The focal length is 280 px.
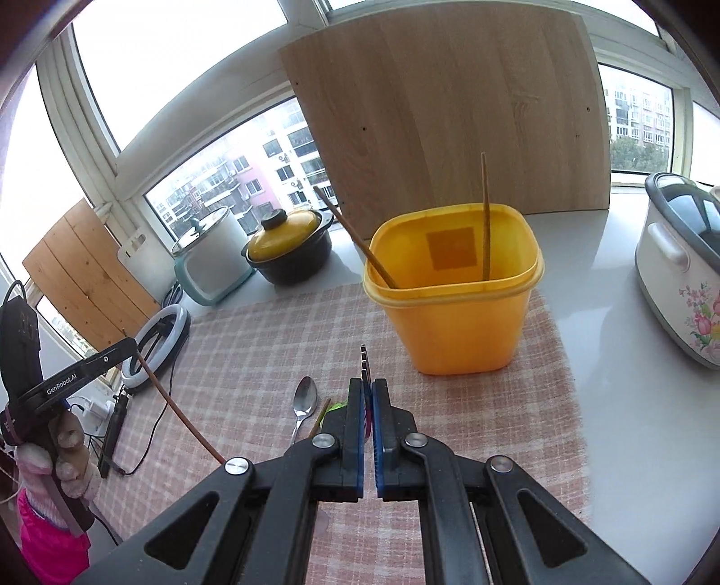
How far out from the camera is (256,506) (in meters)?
0.061

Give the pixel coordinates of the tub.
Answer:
[455,315]

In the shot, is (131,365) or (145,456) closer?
(145,456)

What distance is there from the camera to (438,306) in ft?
0.631

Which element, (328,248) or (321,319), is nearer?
(321,319)

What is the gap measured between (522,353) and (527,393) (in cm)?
5.0

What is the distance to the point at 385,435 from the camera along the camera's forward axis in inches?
3.29

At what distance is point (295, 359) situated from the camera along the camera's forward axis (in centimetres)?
37.8

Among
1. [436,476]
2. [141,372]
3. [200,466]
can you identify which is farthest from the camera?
[141,372]

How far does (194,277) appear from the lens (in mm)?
496

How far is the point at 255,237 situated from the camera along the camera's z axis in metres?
0.483

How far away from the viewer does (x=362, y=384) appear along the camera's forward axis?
124 millimetres

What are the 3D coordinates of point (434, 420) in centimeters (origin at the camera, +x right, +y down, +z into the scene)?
(7.3, 10.9, 26.1)

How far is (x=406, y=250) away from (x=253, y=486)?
10.07 inches

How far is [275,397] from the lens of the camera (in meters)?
0.345

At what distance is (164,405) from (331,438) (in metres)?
0.509

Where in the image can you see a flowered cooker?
(684, 270)

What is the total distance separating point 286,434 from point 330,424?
249 mm

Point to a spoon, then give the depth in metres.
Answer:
(304,403), 0.321 metres

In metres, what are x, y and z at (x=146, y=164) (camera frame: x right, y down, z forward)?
(-0.557, -0.383, 0.469)
